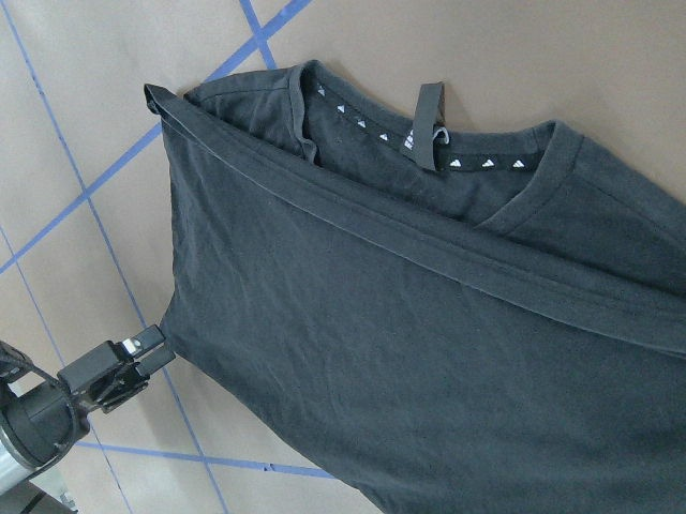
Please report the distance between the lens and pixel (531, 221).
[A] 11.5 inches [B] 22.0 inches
[A] 11.5 inches
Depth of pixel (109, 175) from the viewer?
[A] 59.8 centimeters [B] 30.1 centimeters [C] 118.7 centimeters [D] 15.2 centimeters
[A] 59.8 centimeters
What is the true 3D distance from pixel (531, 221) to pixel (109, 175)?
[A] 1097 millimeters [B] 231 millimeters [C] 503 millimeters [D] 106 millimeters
[C] 503 millimeters
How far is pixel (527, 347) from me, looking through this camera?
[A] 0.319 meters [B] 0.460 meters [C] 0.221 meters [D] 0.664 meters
[A] 0.319 meters
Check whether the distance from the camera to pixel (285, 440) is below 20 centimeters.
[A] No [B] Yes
[A] No
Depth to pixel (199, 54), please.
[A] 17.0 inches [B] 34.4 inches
[A] 17.0 inches
